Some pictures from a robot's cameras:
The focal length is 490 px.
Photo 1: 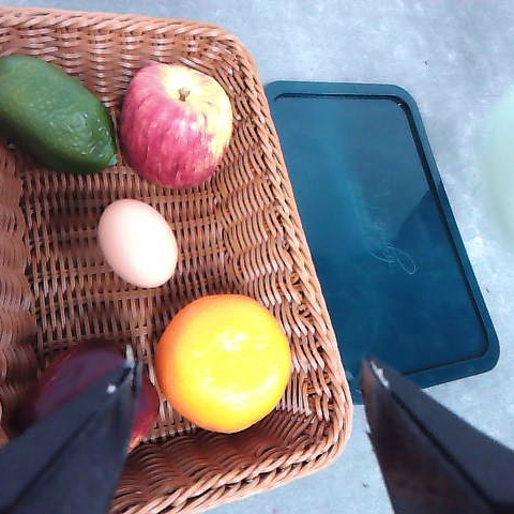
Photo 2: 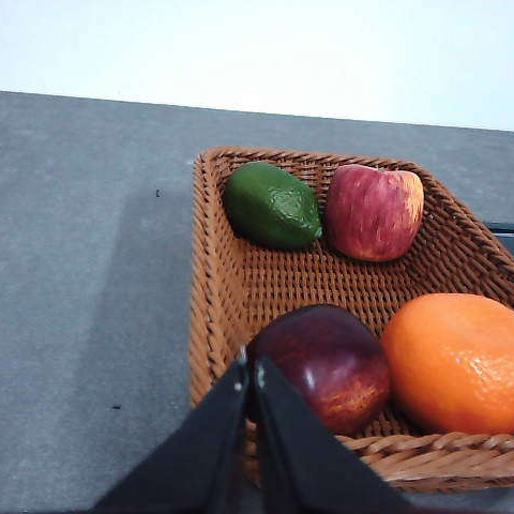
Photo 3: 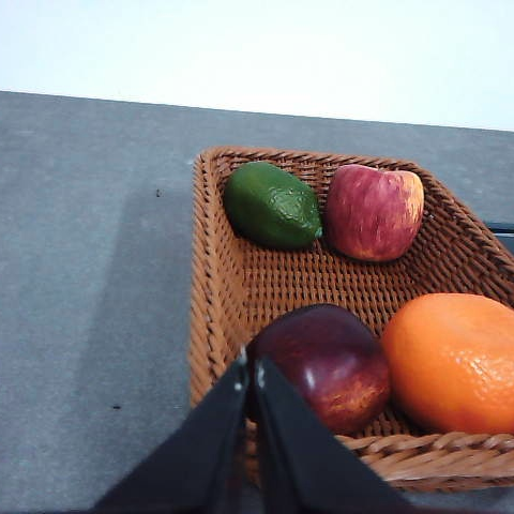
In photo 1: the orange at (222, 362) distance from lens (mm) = 261
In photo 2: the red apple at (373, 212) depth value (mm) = 336
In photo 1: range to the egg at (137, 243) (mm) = 285
